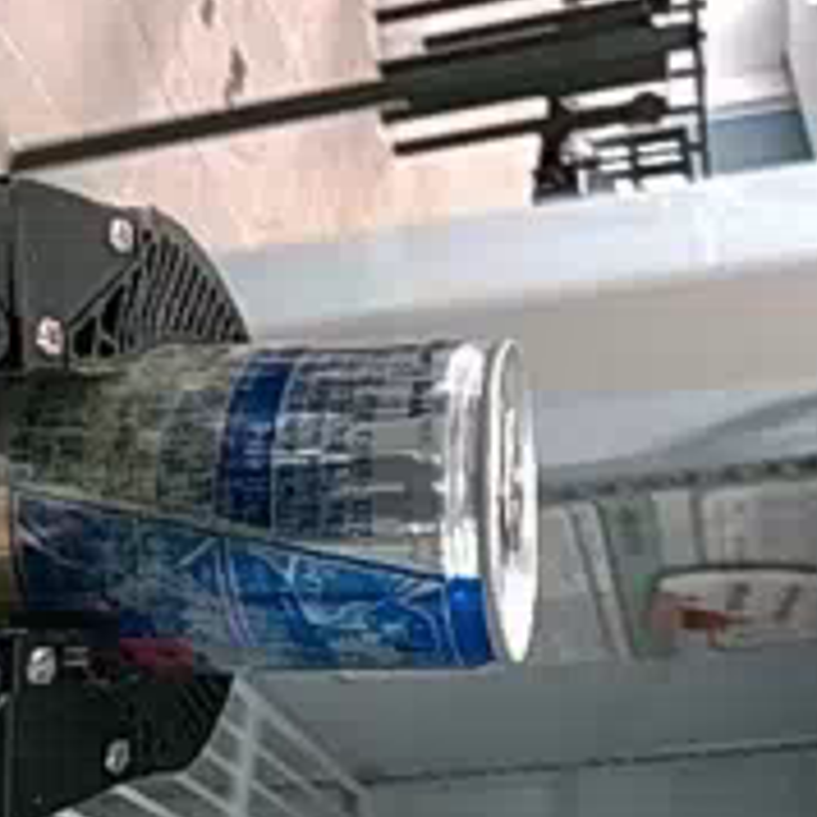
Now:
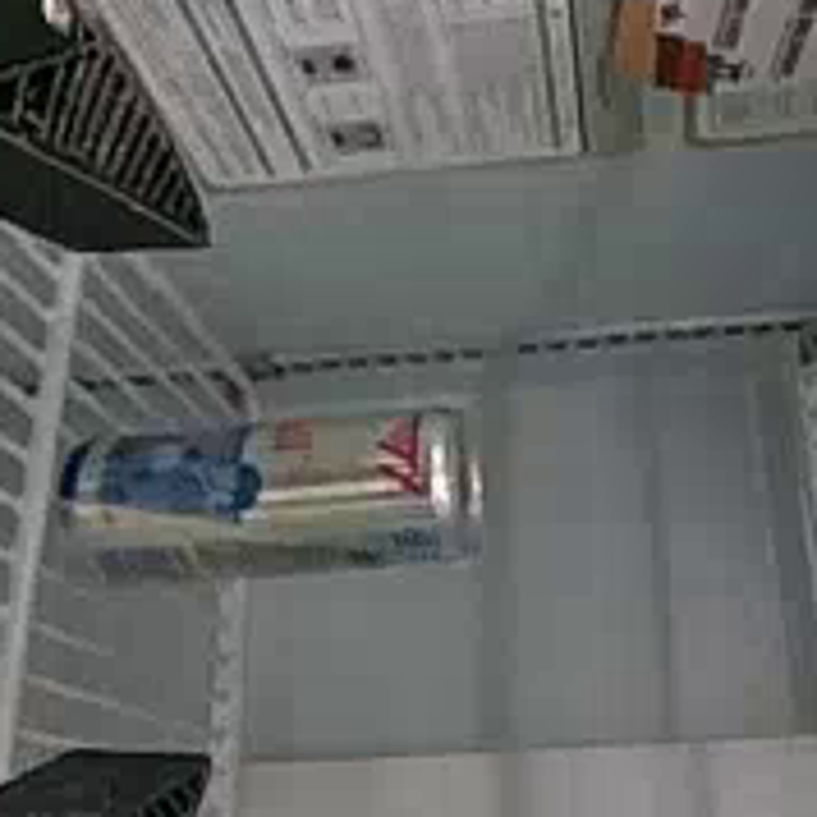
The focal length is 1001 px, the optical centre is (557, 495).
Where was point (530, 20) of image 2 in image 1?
[587, 597]
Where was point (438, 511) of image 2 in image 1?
out of view
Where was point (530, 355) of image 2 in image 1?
[596, 768]
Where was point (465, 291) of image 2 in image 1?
[540, 730]
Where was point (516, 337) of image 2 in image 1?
[584, 756]
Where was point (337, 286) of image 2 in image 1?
[437, 731]
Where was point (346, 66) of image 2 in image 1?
hidden
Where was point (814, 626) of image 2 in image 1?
out of view
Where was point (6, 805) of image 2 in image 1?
out of view
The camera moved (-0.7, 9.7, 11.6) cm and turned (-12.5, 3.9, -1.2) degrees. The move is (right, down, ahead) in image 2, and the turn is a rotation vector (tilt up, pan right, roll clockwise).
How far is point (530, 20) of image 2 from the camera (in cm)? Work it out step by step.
In image 1: (587, 597)
Lens distortion: small
Corrected for the turn = (587, 597) rotated by (12.5, -3.9, 1.2) degrees = (519, 378)
Disparity in y = 378 - 20 = 358 px
Pixels from centre = 378 - 495 = -117 px
Depth = (focal length × move down - pixels from centre × move ahead) / disparity = (1001 × 9.7 - (-117) × 11.6) / 358 = (9709.7 - (-1357.2)) / 358 = 11066.9 / 358 = 30.9 cm
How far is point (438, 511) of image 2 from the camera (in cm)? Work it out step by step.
In image 1: out of view, so can't triangulate
Estimated depth ≈ 31.7 cm
